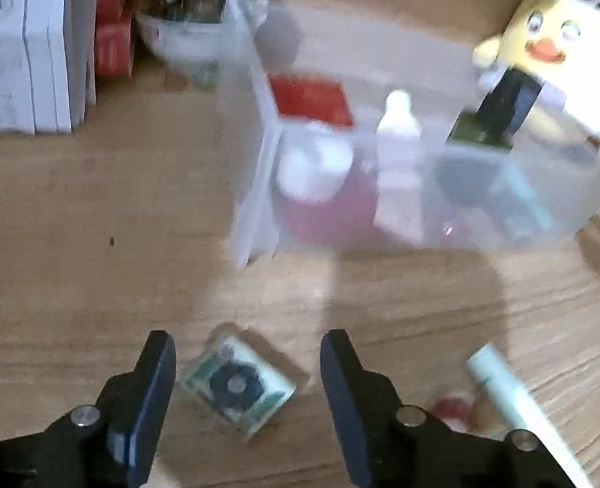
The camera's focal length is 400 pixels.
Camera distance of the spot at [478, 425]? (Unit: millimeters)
The spot at [478, 425] sits about 157 mm away.
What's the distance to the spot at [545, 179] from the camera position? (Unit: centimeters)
Looks like 18 cm.
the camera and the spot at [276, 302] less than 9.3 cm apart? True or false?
false
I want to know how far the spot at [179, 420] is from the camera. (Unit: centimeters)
Close to 13 cm.
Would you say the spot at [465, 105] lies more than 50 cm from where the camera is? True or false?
false
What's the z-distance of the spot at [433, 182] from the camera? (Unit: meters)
The spot at [433, 182] sits about 0.17 m away.
